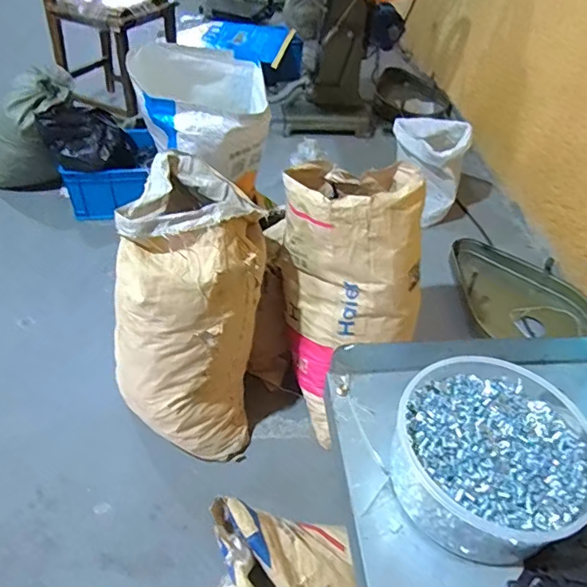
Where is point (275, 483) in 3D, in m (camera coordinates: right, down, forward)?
(-0.046, 0.476, 1.256)

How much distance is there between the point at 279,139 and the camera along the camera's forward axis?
259.3 centimetres

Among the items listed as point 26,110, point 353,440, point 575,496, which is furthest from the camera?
point 26,110

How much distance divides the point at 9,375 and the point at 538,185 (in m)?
2.004

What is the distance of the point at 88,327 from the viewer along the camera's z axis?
162.5 centimetres

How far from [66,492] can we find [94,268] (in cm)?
79.1

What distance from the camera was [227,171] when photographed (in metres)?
1.342

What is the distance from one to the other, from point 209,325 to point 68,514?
1.827ft

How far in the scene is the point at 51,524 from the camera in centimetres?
113.3

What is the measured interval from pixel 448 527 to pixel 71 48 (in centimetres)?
272.7

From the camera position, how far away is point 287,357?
4.704 ft

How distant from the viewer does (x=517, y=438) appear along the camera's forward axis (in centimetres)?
38.5

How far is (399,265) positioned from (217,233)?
0.419 meters

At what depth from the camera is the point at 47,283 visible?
1.698m

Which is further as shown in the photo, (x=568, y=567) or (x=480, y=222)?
(x=480, y=222)

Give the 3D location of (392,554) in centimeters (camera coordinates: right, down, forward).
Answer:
(7.3, 19.3, 36.6)

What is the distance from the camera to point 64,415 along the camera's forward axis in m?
1.434

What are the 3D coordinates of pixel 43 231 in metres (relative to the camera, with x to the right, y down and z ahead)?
(-0.894, -0.221, 1.838)

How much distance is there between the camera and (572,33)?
1790 millimetres

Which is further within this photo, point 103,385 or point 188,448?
point 103,385

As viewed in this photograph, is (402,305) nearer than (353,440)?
No

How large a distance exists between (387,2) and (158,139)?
1.358 meters

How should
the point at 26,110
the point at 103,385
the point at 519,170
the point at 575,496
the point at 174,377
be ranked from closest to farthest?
the point at 575,496
the point at 174,377
the point at 103,385
the point at 26,110
the point at 519,170
